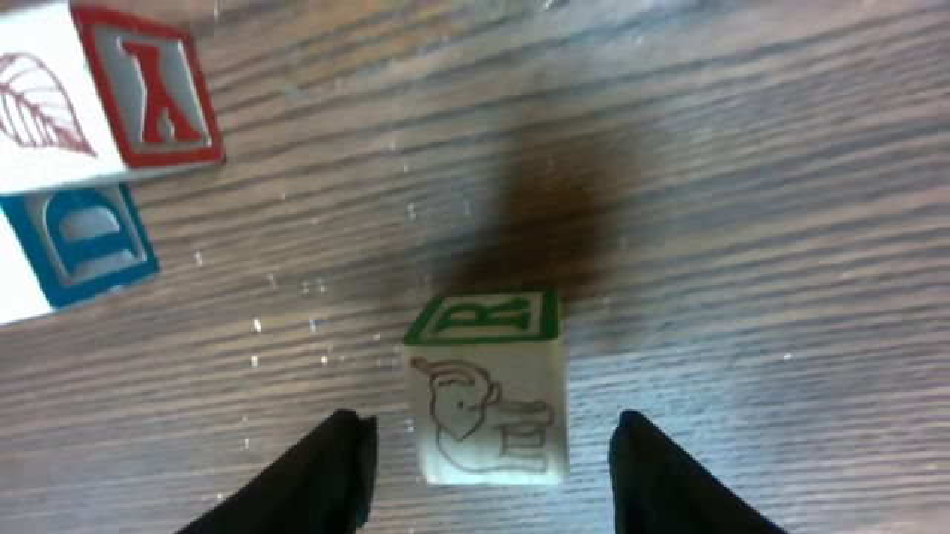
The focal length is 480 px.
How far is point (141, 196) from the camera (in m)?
0.121
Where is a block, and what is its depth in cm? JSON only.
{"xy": [483, 343], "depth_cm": 8.5}
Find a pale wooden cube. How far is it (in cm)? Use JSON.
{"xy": [77, 252], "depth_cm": 10.5}
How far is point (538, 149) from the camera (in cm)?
10.3
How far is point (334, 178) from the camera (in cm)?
11.2
